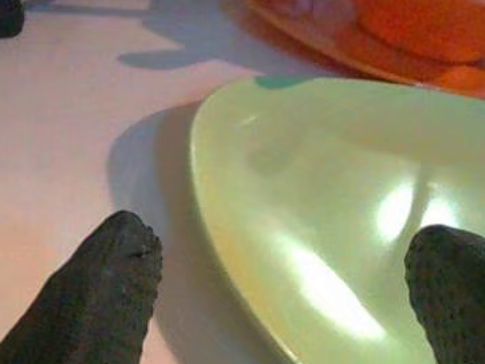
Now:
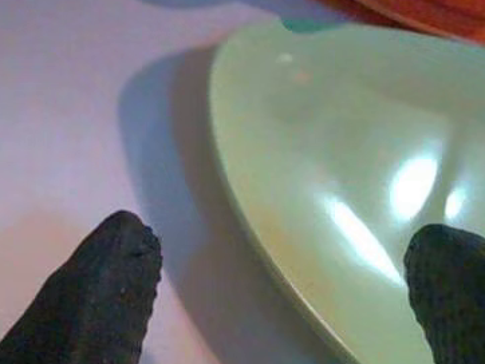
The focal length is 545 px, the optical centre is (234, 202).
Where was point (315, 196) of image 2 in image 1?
[291, 242]
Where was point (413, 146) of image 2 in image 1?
[382, 189]
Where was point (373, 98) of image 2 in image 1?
[342, 146]
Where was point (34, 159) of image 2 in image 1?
[30, 221]
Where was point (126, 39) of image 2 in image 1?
[112, 101]
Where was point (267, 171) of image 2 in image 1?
[245, 222]
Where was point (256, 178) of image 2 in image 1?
[235, 229]
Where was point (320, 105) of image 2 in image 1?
[294, 155]
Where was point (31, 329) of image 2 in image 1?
on the gripper
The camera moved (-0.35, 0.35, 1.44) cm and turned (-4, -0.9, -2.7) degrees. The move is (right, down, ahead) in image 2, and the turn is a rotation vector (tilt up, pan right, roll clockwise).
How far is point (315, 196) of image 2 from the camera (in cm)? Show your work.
Match in image 1: (291, 242)
Lens distortion: small
With the camera's turn undone = (291, 242) rotated by (4, 0.9, 2.7) degrees = (298, 207)
Disparity in x = 298 - 315 = -17 px
Pixels from centre = 298 - 234 = 64 px
Depth = (focal length * move right - pixels from centre * move ahead) / disparity = (545 * (-0.35) - 64 * 1.44) / (-17) = (-190.75 - 92.16) / (-17) = -282.91 / (-17) = 16.6 cm
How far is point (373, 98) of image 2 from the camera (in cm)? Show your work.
Match in image 1: (342, 146)
Lens distortion: small
With the camera's turn undone = (342, 146) rotated by (4, 0.9, 2.7) degrees = (355, 112)
Disparity in x = 355 - 373 = -18 px
Pixels from centre = 355 - 234 = 121 px
Depth = (focal length * move right - pixels from centre * move ahead) / disparity = (545 * (-0.35) - 121 * 1.44) / (-18) = (-190.75 - 174.24) / (-18) = -364.99 / (-18) = 20.3 cm
